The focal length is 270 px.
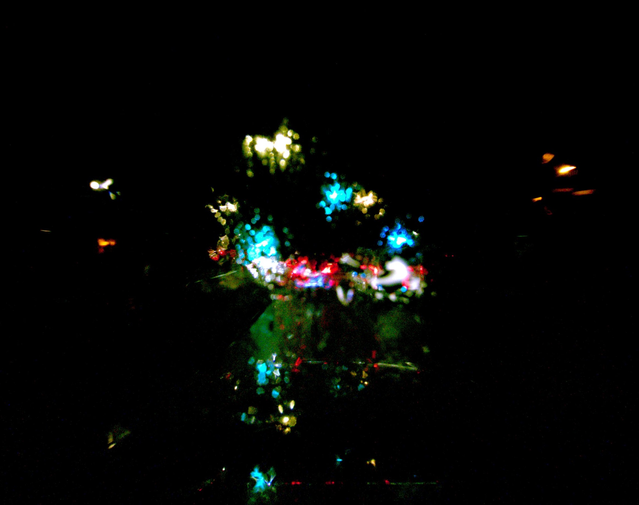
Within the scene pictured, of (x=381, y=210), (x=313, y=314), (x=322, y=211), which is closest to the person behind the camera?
(x=313, y=314)

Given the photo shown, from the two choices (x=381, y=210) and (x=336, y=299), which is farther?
(x=381, y=210)

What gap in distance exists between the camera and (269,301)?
9588 mm

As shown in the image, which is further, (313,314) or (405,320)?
(313,314)

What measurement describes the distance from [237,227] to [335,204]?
1866 cm

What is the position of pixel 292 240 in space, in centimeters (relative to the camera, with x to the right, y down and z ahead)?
(-685, -293, 6913)

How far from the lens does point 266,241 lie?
52.7ft

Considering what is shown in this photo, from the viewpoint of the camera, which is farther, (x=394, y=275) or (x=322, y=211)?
(x=322, y=211)

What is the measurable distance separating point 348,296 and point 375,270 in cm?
288

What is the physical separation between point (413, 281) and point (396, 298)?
0.78m

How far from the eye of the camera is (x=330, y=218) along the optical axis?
58.0 metres

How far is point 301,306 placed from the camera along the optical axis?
1018 cm

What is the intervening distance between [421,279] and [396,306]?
118 cm

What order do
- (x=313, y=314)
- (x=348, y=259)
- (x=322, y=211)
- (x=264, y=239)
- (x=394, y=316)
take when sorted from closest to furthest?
(x=394, y=316)
(x=313, y=314)
(x=264, y=239)
(x=348, y=259)
(x=322, y=211)

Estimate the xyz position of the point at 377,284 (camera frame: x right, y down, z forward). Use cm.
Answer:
(179, 97, 837)

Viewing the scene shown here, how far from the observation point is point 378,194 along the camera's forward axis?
56.1 ft

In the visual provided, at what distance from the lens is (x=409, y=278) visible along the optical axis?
27.5ft

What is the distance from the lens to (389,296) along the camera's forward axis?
27.3 ft

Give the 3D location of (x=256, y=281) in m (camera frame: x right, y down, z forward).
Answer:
(-4.28, 1.95, 18.38)

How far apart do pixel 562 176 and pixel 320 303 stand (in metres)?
13.8

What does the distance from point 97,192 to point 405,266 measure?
2324 centimetres

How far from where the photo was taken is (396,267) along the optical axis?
27.6ft

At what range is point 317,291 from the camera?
10.3 m
